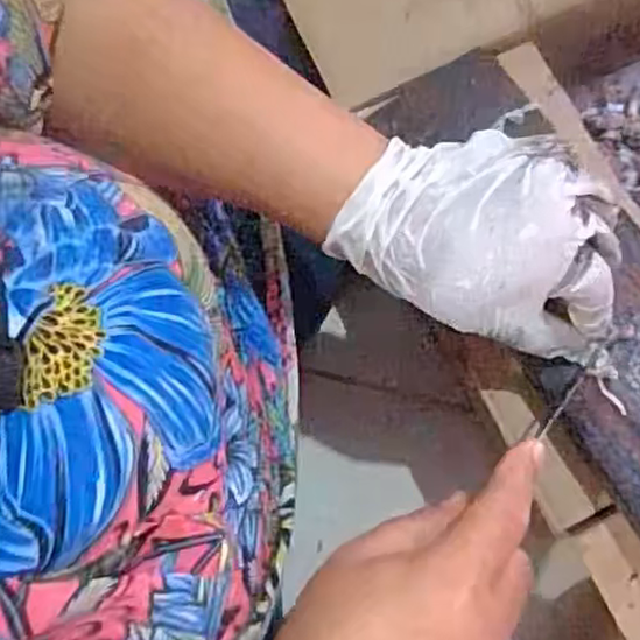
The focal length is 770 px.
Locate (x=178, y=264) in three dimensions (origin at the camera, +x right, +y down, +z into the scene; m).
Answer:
(-0.047, -0.020, 0.273)

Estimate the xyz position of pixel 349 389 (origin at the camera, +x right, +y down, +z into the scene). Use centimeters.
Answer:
(2.4, 5.0, 58.8)

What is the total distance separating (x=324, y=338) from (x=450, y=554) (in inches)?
12.53

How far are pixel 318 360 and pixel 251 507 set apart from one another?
0.270m

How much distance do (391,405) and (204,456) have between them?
331mm

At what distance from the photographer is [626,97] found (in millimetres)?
572

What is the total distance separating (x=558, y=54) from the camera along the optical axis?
1.624 ft

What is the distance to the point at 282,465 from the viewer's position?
39.9 cm

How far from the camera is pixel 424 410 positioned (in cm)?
57.2

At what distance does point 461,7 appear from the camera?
1.523 feet

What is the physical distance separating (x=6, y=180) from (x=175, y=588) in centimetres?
13.6

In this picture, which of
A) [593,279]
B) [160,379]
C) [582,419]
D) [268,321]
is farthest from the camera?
[268,321]

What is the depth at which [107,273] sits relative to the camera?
0.250m

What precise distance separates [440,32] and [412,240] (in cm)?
21.0

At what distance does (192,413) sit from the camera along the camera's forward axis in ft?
0.843

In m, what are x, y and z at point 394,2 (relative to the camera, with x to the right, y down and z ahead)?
(0.047, -0.204, 0.475)

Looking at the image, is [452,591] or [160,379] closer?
[160,379]

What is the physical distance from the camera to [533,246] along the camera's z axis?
12.22 inches

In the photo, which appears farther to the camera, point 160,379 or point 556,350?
point 556,350

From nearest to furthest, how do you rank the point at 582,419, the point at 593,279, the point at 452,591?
the point at 452,591
the point at 593,279
the point at 582,419

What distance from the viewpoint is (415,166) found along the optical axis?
1.091ft

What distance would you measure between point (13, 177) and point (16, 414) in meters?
0.080

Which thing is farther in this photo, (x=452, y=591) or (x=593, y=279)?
(x=593, y=279)
